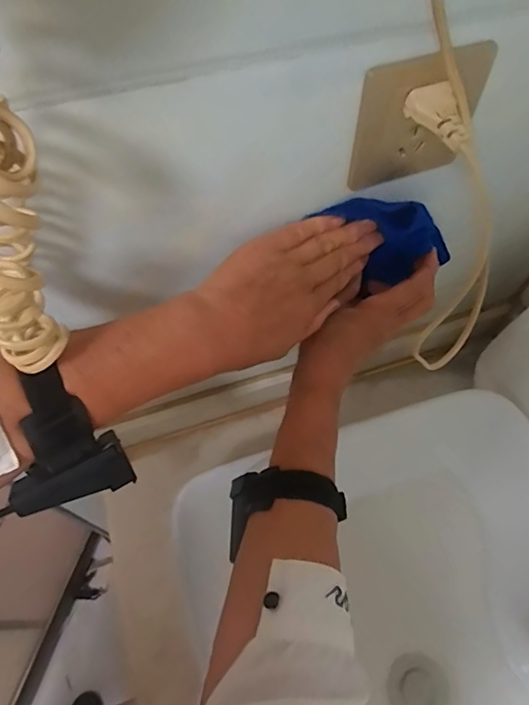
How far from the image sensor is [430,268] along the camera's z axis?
407 mm

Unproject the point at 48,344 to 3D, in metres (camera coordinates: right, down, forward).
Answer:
(-0.117, -0.004, 0.260)

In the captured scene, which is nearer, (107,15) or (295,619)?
(107,15)

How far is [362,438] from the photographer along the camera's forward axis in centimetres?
50.0

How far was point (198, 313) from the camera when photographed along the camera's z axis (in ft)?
1.047

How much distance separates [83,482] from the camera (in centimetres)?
31.6

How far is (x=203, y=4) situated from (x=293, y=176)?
0.120 metres

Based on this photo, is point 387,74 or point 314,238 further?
point 314,238

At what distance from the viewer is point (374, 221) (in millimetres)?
379

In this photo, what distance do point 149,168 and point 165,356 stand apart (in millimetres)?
116

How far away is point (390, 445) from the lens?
20.02 inches

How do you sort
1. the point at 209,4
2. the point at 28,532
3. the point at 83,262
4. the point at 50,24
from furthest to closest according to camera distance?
1. the point at 28,532
2. the point at 83,262
3. the point at 209,4
4. the point at 50,24

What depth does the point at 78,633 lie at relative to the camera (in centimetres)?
117.7

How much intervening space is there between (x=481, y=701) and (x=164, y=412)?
0.432 metres

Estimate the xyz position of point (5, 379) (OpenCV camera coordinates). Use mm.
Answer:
(-144, 15, 267)

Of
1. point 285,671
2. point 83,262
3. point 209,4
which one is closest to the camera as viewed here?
point 209,4

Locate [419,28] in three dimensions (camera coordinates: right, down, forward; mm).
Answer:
(86, -179, 265)

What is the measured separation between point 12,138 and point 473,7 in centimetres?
26.1

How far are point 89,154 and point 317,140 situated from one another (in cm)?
14.1

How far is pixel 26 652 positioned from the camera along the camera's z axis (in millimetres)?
1031

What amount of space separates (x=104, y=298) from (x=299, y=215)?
16.0 centimetres

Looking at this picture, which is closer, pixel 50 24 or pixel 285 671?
pixel 50 24

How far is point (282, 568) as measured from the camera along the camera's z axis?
1.010ft
